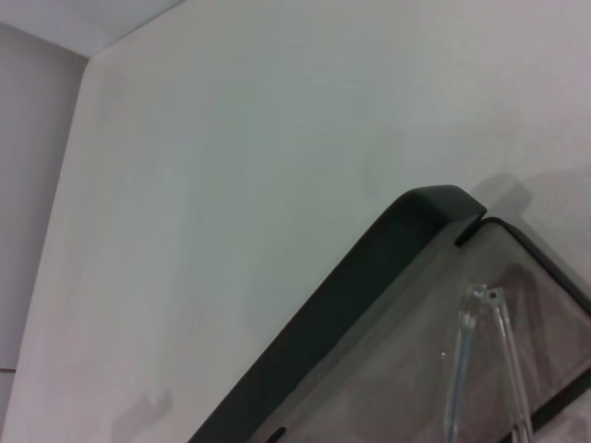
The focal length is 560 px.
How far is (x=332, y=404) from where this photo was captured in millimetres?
263

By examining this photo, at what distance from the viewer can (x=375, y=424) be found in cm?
24.5

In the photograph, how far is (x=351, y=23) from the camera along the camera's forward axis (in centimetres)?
32.7

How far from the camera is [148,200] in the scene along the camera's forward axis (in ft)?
1.517

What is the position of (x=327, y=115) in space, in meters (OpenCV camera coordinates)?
(0.015, -0.062, 0.322)

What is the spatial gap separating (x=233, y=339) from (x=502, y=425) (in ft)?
0.574

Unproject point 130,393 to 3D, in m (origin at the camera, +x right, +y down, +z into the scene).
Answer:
(-0.125, 0.124, 0.410)

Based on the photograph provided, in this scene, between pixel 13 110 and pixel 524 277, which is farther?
pixel 13 110

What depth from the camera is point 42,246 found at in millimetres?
635

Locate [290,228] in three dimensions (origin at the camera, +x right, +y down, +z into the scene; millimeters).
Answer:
(-7, 3, 322)

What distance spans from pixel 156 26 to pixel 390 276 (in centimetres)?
44.8

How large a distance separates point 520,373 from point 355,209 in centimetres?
11.5

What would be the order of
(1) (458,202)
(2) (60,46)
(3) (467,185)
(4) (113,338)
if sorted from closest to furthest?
(1) (458,202)
(3) (467,185)
(4) (113,338)
(2) (60,46)

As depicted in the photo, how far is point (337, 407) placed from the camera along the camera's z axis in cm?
26.1

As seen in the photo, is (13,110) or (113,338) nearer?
(113,338)

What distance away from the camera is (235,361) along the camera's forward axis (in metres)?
0.331

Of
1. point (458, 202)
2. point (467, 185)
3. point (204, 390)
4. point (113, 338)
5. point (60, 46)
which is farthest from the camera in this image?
point (60, 46)

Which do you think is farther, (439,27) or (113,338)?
(113,338)

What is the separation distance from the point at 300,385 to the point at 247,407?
2.3cm

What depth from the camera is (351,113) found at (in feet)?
1.009

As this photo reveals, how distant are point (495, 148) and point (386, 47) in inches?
3.79

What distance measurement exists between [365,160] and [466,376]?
121mm

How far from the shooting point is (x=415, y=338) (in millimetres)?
239
